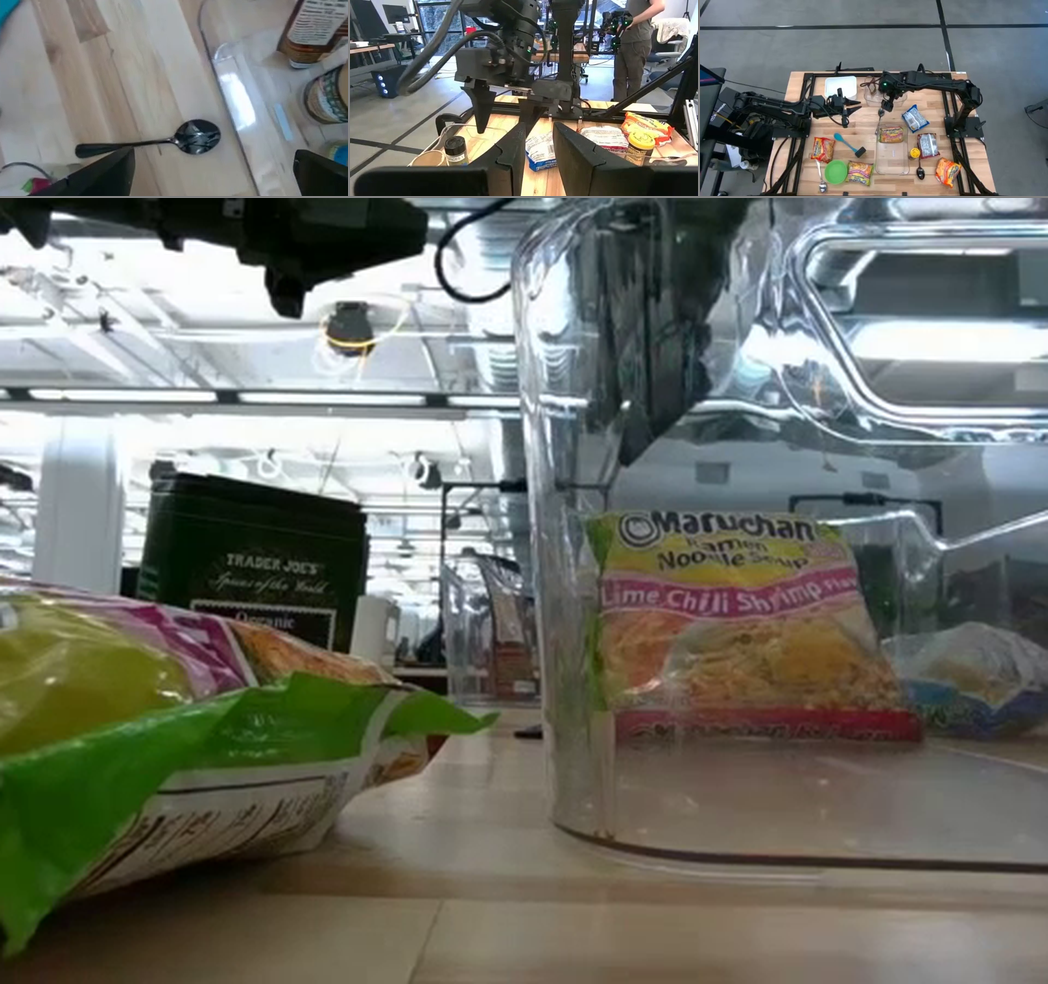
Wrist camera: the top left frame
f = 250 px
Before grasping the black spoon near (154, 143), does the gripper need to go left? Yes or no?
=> Yes.
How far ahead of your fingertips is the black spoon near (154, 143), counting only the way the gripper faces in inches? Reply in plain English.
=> The remaining forward travel before the fingers are even with the black spoon near (154, 143) is 6.5 inches.
